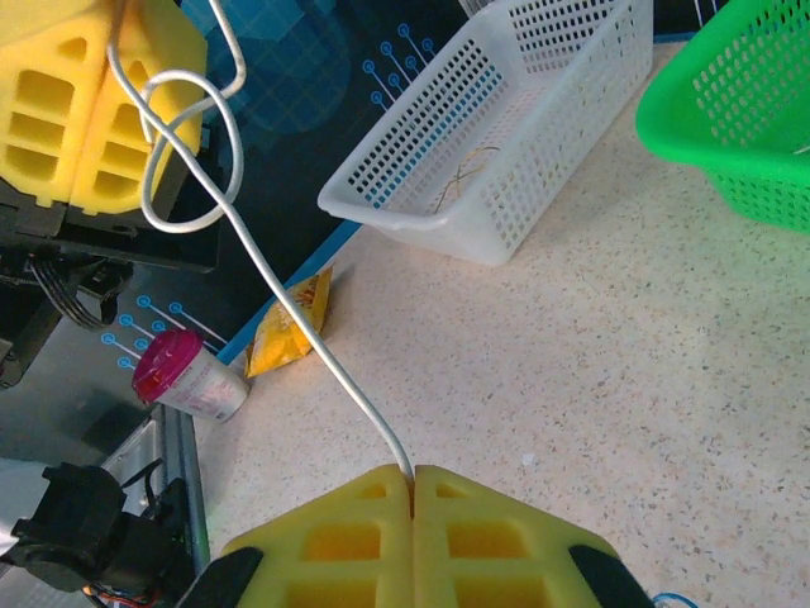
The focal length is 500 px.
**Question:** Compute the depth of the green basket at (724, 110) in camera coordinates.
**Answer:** 34.2 centimetres

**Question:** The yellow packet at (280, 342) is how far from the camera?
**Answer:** 56.7 centimetres

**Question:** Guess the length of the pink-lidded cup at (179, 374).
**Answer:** 12.2 centimetres

